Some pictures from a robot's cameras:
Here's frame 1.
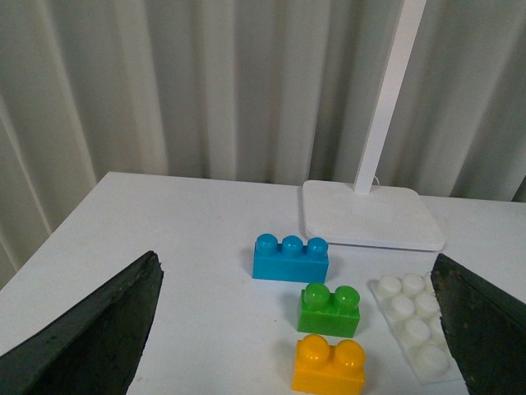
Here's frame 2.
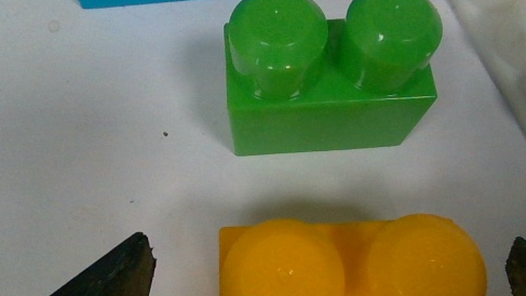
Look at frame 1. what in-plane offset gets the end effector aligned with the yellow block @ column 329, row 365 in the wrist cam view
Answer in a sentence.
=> The planar move that aligns the end effector with the yellow block @ column 329, row 365 is 0.052 m to the right and 0.211 m down.
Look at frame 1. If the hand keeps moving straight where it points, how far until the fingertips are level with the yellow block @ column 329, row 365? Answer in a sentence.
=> The along-axis distance from the fingertips to the yellow block @ column 329, row 365 works out to 0.104 m.
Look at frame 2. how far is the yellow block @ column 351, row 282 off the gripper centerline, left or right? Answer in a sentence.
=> Seen from the wrist camera, the yellow block @ column 351, row 282 is offset from the fingertips by 0.005 m to the right.
